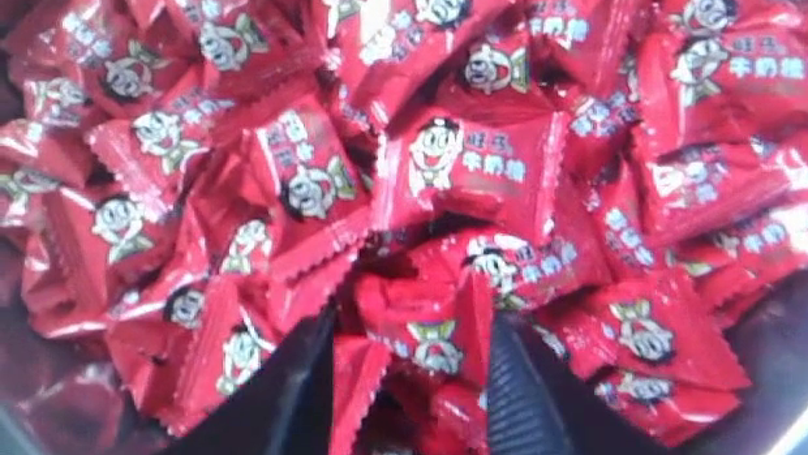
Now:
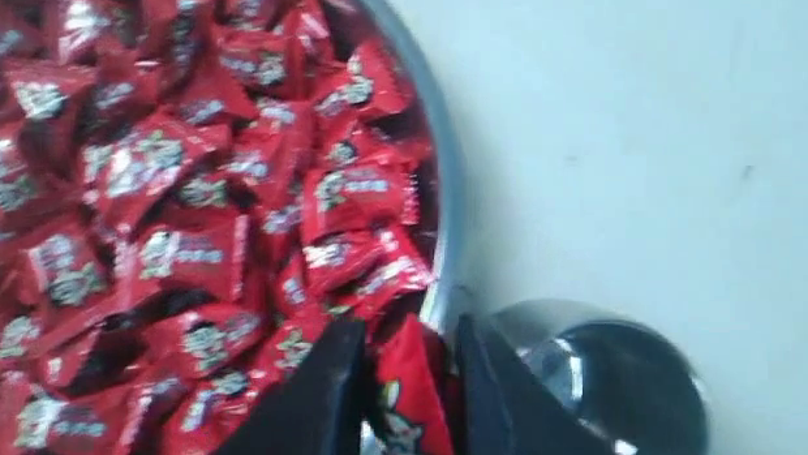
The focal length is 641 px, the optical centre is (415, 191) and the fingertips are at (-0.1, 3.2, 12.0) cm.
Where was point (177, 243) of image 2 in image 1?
[461, 142]
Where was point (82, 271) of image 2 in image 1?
[327, 170]
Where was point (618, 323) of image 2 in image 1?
out of view
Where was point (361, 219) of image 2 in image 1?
[746, 125]
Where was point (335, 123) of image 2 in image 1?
out of view
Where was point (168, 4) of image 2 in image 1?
out of view
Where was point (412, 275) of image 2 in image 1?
out of view
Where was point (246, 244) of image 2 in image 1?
[562, 156]
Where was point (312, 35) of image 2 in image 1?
out of view
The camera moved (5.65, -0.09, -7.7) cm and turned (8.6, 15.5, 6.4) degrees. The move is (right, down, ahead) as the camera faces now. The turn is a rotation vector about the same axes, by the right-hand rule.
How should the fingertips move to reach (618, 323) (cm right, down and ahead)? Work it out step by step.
Same point in image 1: out of view, so can't triangulate
Depth by eye ~ 19.6 cm
Right of the camera = (x - centre x) * depth / focal length = (618 - 415) * 19.6 / 641 = 6.2 cm
Down from the camera = (y - centre y) * depth / focal length = (323 - 191) * 19.6 / 641 = 4.0 cm
From the fingertips = (right, down, depth) - fingertips = (6.2, 4.0, 19.6) - (-0.1, 3.2, 12.0) = (6.3, 0.8, 7.6) cm
Would closing now pinch that exact spot? no
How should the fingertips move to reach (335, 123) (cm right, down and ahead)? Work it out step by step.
Same point in image 1: out of view, so can't triangulate
Depth by eye ~ 24.6 cm
Right of the camera = (x - centre x) * depth / focal length = (335 - 415) * 24.6 / 641 = -3.1 cm
Down from the camera = (y - centre y) * depth / focal length = (123 - 191) * 24.6 / 641 = -2.6 cm
From the fingertips = (right, down, depth) - fingertips = (-3.1, -2.6, 24.6) - (-0.1, 3.2, 12.0) = (-3.0, -5.8, 12.6) cm
Would closing now pinch that exact spot? no
